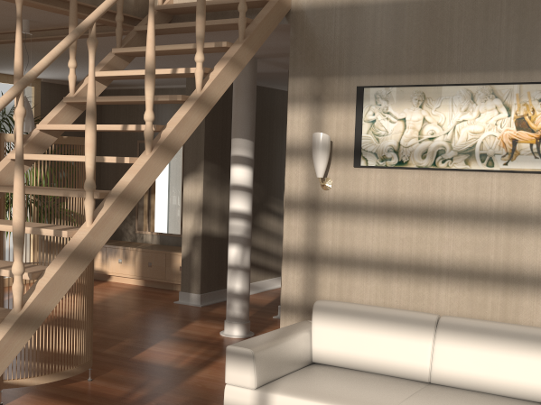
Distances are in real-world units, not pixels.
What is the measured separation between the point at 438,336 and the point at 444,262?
59cm

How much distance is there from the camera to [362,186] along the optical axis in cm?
489

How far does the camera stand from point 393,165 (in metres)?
4.78

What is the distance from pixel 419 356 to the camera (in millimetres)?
4223

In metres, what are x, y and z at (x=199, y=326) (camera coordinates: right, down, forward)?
(-0.65, 1.13, 7.24)

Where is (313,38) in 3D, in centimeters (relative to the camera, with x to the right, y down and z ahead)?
(27, -102, 503)

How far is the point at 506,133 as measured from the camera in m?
4.45

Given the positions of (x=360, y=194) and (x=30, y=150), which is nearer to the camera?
(x=30, y=150)

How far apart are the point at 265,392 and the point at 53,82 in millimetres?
6503

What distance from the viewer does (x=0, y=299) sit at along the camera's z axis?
4.73 metres

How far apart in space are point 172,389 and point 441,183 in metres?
2.20

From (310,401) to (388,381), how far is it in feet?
1.72

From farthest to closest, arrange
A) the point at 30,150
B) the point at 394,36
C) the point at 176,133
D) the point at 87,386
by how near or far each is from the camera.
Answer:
the point at 87,386
the point at 394,36
the point at 30,150
the point at 176,133

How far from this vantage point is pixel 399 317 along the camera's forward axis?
171 inches

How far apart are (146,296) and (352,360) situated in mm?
4706

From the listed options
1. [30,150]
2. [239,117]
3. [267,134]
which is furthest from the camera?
[267,134]

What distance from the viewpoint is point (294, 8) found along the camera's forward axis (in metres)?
5.09

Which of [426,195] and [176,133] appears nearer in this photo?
[176,133]

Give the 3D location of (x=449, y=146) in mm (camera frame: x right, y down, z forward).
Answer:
(1017, -318, 4608)

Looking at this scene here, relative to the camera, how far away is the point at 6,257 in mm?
9022

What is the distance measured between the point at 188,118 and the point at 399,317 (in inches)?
61.3

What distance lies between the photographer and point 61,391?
5.11 meters
